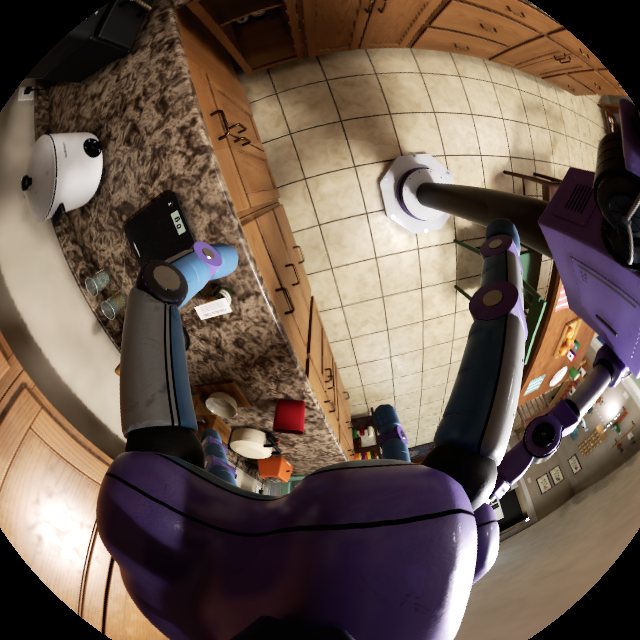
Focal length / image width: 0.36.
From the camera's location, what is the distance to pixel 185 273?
0.085 metres

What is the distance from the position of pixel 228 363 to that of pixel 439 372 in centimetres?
205.8

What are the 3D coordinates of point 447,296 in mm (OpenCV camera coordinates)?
(996, -184, 1603)

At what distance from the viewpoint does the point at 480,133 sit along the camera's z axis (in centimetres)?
90.3

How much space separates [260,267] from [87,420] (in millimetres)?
781

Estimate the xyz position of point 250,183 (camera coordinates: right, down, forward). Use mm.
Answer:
(-250, -491, 702)

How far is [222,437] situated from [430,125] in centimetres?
191.2

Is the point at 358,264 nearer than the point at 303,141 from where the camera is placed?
No

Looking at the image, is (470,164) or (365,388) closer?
(470,164)

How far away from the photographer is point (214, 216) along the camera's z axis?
1.553 feet

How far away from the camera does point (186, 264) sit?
8.8 centimetres

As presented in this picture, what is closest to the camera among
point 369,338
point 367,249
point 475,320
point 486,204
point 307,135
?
point 475,320

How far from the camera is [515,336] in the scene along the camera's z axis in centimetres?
5.3

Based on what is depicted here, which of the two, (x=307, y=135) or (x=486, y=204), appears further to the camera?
(x=307, y=135)

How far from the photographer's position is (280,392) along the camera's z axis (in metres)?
0.811

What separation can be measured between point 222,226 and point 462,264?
162.4cm

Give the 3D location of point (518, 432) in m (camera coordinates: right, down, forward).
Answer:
(4.112, 2.331, 3.091)

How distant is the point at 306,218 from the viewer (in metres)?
1.319

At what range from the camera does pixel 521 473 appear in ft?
0.904

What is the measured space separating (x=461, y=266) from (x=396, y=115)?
114.4 cm

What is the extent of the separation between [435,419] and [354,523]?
3248 mm

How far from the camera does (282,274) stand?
852 mm

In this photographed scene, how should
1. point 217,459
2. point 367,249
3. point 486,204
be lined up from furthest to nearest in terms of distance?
1. point 367,249
2. point 486,204
3. point 217,459
